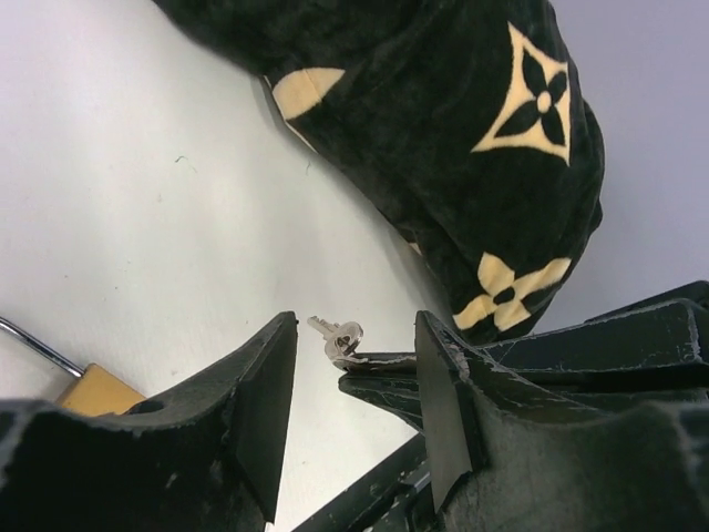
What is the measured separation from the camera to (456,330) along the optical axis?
0.585 meters

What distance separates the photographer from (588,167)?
0.467 meters

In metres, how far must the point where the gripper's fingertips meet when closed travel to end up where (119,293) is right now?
0.202

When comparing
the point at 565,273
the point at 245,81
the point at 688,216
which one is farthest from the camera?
the point at 688,216

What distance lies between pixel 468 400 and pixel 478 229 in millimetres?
380

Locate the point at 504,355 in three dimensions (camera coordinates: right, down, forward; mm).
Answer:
(51, 32, 154)

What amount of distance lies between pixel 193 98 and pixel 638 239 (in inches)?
24.03

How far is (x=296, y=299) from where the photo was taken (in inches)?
15.40

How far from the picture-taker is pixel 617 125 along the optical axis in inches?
24.48

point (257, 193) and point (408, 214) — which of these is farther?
point (408, 214)

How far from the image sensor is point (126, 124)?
0.992 feet

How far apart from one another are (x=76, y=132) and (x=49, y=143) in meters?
0.019

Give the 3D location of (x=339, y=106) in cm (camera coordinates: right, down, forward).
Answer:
(-1.9, -13.8, 37.5)

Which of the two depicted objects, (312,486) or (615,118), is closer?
(312,486)

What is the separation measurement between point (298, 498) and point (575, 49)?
705 mm

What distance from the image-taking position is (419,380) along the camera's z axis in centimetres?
13.5

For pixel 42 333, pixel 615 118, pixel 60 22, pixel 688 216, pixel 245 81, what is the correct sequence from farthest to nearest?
pixel 615 118 → pixel 688 216 → pixel 245 81 → pixel 60 22 → pixel 42 333

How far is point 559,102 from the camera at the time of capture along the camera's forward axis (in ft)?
1.385

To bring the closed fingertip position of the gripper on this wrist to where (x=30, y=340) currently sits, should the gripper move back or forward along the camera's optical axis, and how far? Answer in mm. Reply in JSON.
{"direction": "forward", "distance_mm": 88}

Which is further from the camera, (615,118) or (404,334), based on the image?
(615,118)

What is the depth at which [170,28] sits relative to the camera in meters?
0.342

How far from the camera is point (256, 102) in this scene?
0.397 meters

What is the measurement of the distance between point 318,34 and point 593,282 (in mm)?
548

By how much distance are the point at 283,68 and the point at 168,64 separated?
0.304 feet

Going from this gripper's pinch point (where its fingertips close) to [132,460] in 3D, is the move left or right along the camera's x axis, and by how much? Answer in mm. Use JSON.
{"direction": "left", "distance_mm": 23}

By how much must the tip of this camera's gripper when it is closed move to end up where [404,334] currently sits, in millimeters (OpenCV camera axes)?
(53, 61, 356)

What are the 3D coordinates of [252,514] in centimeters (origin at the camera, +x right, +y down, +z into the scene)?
(-2.2, 5.1, 8.8)
